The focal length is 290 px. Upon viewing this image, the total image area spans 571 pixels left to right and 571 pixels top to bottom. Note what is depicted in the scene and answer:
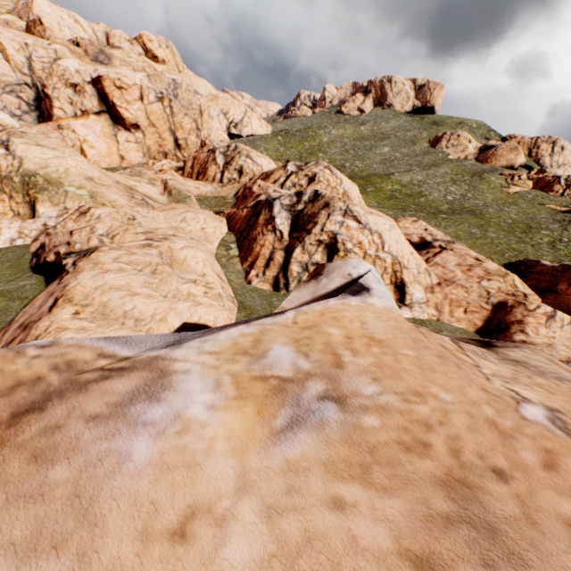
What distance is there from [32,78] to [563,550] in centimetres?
7579

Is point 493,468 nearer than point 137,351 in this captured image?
Yes

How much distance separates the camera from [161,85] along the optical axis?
53781 mm

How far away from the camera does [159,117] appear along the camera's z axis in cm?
5397

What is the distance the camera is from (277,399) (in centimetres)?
299

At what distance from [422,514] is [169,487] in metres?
1.95

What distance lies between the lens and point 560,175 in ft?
187

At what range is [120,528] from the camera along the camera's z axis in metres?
1.96

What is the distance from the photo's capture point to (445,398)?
3.20 m

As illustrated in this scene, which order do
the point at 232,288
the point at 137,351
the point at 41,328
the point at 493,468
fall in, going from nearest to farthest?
the point at 493,468, the point at 137,351, the point at 41,328, the point at 232,288

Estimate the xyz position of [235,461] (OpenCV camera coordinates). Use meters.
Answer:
(-0.41, 1.44, 2.33)

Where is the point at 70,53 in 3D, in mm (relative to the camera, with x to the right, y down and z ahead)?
(-40046, -43196, 53062)

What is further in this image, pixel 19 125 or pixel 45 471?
pixel 19 125

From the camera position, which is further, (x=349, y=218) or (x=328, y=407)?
(x=349, y=218)

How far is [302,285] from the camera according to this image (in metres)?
7.56

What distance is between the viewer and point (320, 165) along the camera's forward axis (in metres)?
33.6

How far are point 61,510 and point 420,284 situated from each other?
19.6m

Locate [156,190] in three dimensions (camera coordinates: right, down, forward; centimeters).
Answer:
(-1477, -1089, 3272)

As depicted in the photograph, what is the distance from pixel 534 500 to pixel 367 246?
16.7 meters

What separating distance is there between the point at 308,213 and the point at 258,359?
18.0m

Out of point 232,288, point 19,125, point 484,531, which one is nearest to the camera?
point 484,531

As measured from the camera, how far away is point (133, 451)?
7.82 feet

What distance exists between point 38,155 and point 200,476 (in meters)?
28.6
